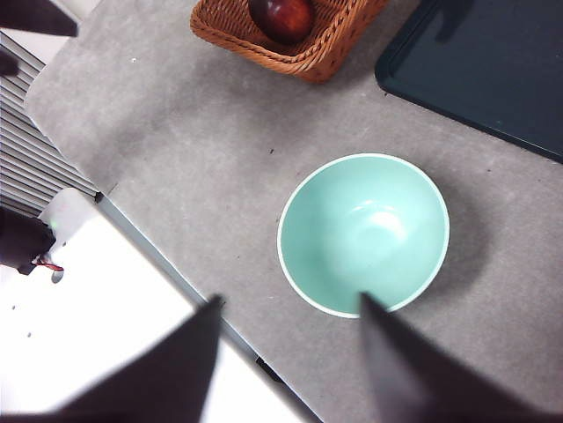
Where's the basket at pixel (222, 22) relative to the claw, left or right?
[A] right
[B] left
[B]
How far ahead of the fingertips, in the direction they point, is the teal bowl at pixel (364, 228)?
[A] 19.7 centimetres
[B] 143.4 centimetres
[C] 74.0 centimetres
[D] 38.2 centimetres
[A]
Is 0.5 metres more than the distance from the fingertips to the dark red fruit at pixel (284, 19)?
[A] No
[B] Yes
[B]
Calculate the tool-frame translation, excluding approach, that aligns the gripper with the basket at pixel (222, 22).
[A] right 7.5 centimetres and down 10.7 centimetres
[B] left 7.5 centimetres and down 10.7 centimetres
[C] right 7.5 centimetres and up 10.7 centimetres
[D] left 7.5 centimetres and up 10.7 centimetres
[D]
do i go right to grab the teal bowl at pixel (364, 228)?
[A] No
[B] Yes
[B]
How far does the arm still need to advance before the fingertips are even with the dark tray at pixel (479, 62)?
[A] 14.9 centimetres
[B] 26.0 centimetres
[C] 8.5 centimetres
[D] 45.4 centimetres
[B]
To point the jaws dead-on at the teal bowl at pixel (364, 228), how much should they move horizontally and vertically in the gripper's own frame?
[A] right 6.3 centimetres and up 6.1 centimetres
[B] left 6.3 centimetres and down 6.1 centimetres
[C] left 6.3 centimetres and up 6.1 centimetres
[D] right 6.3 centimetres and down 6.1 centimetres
[D]
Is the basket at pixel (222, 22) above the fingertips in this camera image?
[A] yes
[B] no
[A]
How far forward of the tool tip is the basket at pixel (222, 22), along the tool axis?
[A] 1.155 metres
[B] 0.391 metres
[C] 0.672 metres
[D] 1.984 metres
[B]
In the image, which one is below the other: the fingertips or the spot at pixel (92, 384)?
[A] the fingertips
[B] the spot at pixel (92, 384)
[B]
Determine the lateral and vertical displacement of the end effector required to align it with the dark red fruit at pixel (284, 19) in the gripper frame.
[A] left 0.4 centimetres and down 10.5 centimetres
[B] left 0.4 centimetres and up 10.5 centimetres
[B]
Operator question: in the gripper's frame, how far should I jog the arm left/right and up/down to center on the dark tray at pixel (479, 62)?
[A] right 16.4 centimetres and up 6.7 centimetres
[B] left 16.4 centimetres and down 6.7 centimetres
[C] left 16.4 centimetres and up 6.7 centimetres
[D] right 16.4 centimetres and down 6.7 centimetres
[A]
